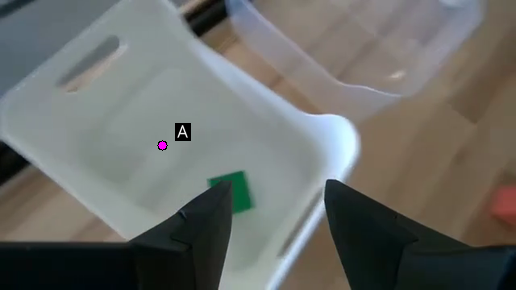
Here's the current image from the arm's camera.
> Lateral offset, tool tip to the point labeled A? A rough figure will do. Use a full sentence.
The side-to-side move that centers the gripper on the point labeled A is 4 inches left.
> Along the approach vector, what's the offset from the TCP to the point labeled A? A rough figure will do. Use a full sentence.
The fingertips would draw level with the point labeled A after a forward move of 5 inches.
